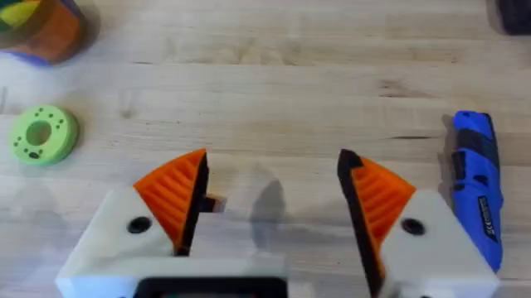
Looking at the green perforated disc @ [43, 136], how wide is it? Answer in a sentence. It's about 0.091 meters across.
